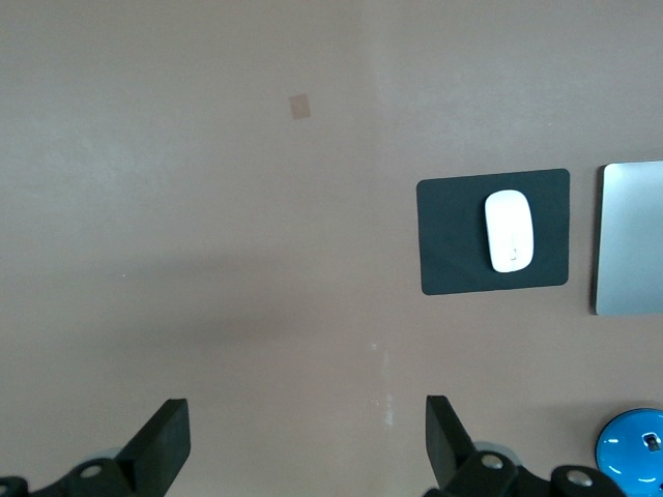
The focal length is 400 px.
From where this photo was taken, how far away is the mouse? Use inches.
roughly 20.8 inches
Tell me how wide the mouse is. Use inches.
roughly 2.4 inches
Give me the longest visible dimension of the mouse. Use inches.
roughly 4.3 inches
